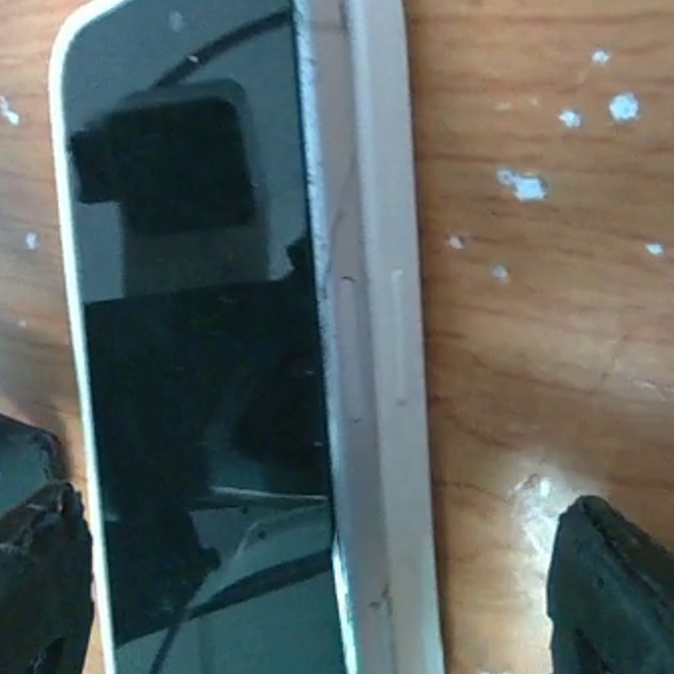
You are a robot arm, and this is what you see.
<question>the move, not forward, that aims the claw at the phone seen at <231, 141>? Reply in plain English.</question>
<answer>Relative to where the gripper currently aims, the phone seen at <231, 141> lies 1.3 centimetres left and 3.6 centimetres up.</answer>
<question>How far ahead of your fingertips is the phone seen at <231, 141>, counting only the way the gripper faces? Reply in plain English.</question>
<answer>Moving straight along its axis, the tool tip reaches the level of the phone seen at <231, 141> after 3.4 centimetres.</answer>
